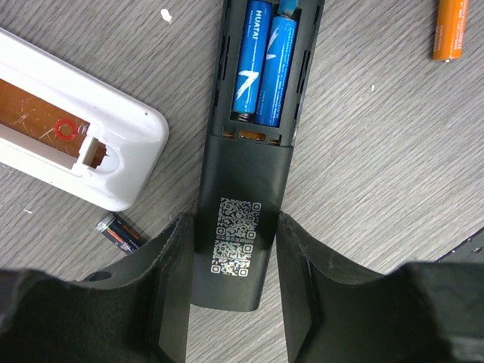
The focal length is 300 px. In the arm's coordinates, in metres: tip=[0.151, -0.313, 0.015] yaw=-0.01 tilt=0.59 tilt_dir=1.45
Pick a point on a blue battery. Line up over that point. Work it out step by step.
Blue battery: pixel (283, 30)
Where the gripper would land: (236, 219)
Gap right in the image: about 0.019 m
Gap up in the image: about 0.085 m
Image right, in the arm's axes = (cos(yaw), sin(yaw)) = (cos(-0.01), sin(-0.01)) = (1.000, -0.010)
Image up, in the arm's axes = (-sin(yaw), cos(yaw)) = (0.010, 1.000)
Move = gap right * image right + gap up * image up = 0.019 * (1.000, -0.010) + 0.085 * (0.010, 1.000) = (0.020, 0.085) m
New position = tip + move = (0.151, -0.313) + (0.020, 0.085) = (0.171, -0.228) m
Distance to move = sqrt(0.020^2 + 0.085^2) = 0.087 m
Already lined up (within 0.02 m)? 0.087 >= 0.02, so no
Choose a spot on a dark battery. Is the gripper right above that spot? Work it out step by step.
Dark battery: pixel (115, 228)
Where the gripper would land: (236, 219)
Gap right in the image: about -0.058 m
Gap up in the image: about -0.002 m
Image right, in the arm's axes = (cos(yaw), sin(yaw)) = (cos(-0.01), sin(-0.01)) = (1.000, -0.010)
Image up, in the arm's axes = (-sin(yaw), cos(yaw)) = (0.010, 1.000)
Move = gap right * image right + gap up * image up = -0.058 * (1.000, -0.010) + (-0.002) * (0.010, 1.000) = (-0.058, -0.001) m
New position = tip + move = (0.151, -0.313) + (-0.058, -0.001) = (0.093, -0.314) m
Distance to move = sqrt((-0.058)^2 + (-0.001)^2) = 0.058 m
Lined up (within 0.02 m)? 0.058 >= 0.02, so no
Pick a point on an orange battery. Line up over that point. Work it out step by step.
Orange battery: pixel (456, 13)
Where the gripper would land: (236, 219)
Gap right in the image: about 0.092 m
Gap up in the image: about 0.093 m
Image right, in the arm's axes = (cos(yaw), sin(yaw)) = (cos(-0.01), sin(-0.01)) = (1.000, -0.010)
Image up, in the arm's axes = (-sin(yaw), cos(yaw)) = (0.010, 1.000)
Move = gap right * image right + gap up * image up = 0.092 * (1.000, -0.010) + 0.093 * (0.010, 1.000) = (0.093, 0.092) m
New position = tip + move = (0.151, -0.313) + (0.093, 0.092) = (0.244, -0.221) m
Distance to move = sqrt(0.093^2 + 0.092^2) = 0.131 m
Already lined up (within 0.02 m)? 0.131 >= 0.02, so no
